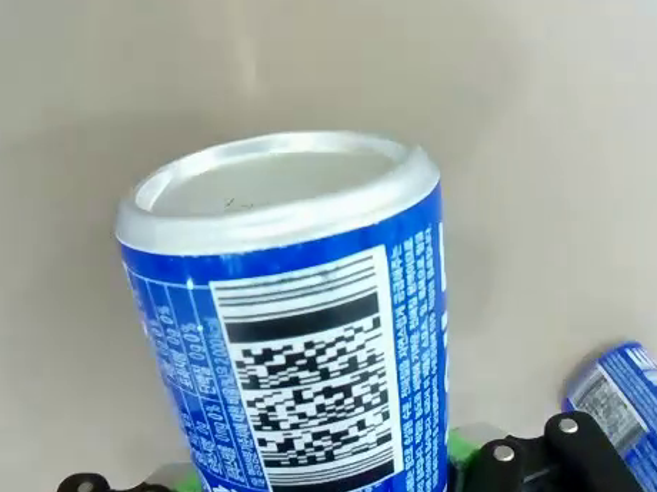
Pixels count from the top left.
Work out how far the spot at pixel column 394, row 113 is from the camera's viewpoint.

From the look of it, the spot at pixel column 394, row 113 is 5.0 in from the camera.

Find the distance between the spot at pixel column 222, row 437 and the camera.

The picture puts the spot at pixel column 222, row 437 at a depth of 3.3 in.

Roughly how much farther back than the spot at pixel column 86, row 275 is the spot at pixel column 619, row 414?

From the camera, the spot at pixel column 619, row 414 is more distant than the spot at pixel column 86, row 275 by 2.1 in.

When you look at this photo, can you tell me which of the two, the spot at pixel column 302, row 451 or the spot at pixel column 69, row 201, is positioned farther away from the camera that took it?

Seen from the camera, of the spot at pixel column 302, row 451 and the spot at pixel column 69, row 201 the further one is the spot at pixel column 69, row 201.

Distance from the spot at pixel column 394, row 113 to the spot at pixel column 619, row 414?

As the crow flies, the spot at pixel column 619, row 414 to the spot at pixel column 394, row 113 is 6.0 in.

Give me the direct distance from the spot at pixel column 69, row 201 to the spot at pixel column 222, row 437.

The distance from the spot at pixel column 69, row 201 to the spot at pixel column 222, row 437 is 2.8 in.

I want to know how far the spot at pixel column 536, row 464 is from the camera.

The depth of the spot at pixel column 536, row 464 is 4.1 in.

